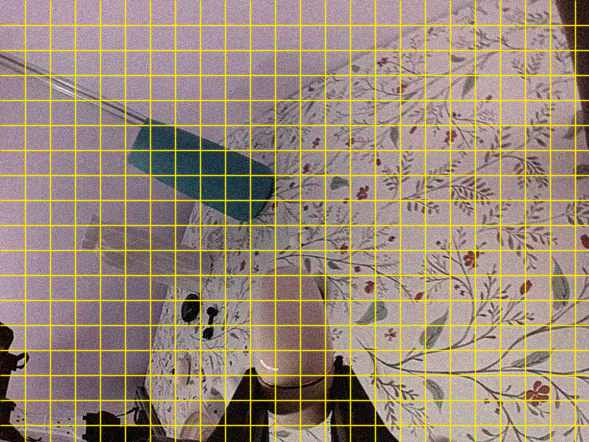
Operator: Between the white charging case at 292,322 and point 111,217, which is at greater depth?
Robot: point 111,217
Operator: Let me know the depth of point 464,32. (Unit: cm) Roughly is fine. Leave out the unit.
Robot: 27
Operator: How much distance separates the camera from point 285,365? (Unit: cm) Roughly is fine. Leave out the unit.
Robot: 7
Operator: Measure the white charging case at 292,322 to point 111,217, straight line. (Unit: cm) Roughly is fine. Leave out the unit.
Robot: 83
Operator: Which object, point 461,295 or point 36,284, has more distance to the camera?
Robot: point 36,284
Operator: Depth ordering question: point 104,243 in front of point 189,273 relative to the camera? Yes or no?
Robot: Yes.
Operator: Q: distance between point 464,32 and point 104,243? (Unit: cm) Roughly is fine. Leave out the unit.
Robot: 59
